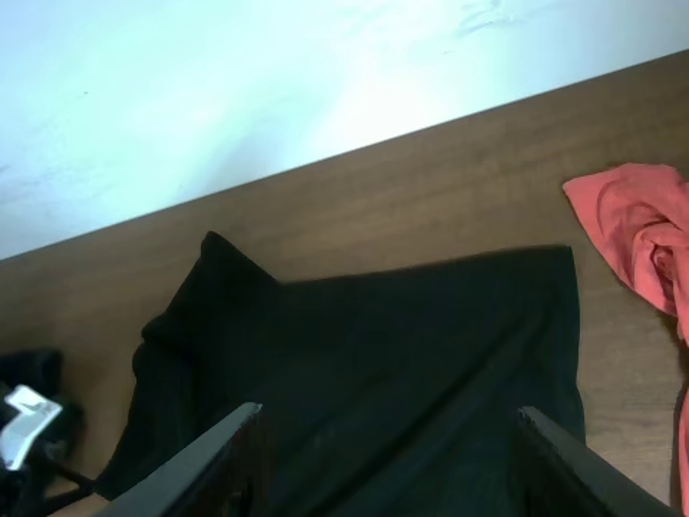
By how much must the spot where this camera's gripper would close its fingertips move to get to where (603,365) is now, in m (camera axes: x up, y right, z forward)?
(-0.073, 0.251, 0.349)

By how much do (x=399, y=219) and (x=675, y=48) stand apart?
0.405 metres

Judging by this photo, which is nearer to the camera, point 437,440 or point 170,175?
point 437,440

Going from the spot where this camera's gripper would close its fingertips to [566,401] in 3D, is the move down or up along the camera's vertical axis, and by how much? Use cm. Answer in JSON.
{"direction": "down", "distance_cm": 10.7}

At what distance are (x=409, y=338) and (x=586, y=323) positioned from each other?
190mm

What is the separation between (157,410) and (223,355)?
0.319 feet

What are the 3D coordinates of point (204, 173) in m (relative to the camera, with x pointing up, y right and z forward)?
(0.126, -0.205, 0.710)

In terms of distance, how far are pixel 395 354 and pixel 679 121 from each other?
0.431m

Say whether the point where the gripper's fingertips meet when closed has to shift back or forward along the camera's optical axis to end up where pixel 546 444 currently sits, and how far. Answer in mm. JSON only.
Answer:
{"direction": "back", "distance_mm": 22}

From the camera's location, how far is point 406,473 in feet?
1.545

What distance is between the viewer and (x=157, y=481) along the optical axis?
0.064 meters

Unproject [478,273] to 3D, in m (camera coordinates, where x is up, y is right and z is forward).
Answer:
(-0.018, 0.157, 0.530)

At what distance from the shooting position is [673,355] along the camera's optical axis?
42.2cm

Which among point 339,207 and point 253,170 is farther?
point 253,170

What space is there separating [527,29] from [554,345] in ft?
1.166

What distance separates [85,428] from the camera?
66.0 cm

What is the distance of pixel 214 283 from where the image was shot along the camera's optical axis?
2.160ft

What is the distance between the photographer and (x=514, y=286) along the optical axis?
1.664 feet

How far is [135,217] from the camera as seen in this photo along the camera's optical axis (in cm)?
79.7

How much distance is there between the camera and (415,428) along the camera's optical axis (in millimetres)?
487

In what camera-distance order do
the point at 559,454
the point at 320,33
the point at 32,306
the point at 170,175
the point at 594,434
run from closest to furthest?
the point at 559,454, the point at 594,434, the point at 320,33, the point at 170,175, the point at 32,306

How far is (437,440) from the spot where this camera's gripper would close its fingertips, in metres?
0.417

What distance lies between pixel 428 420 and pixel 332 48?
1.383 ft

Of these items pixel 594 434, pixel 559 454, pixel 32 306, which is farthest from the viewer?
pixel 32 306

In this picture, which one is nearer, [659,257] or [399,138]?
[659,257]

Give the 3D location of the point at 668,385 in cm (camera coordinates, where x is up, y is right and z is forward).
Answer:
(-12.1, 30.8, 41.5)

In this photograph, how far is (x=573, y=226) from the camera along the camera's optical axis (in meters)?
0.510
